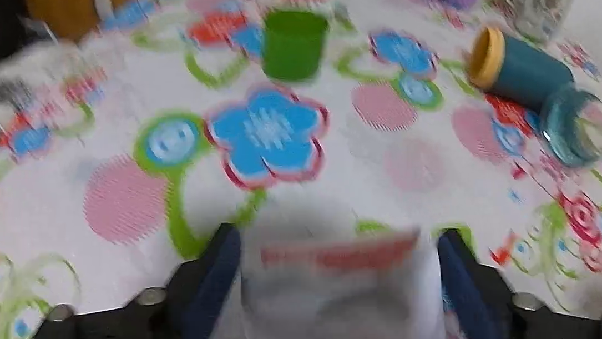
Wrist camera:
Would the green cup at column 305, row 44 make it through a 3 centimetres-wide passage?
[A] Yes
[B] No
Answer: B
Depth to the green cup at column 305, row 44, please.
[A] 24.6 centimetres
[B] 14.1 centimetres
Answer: A
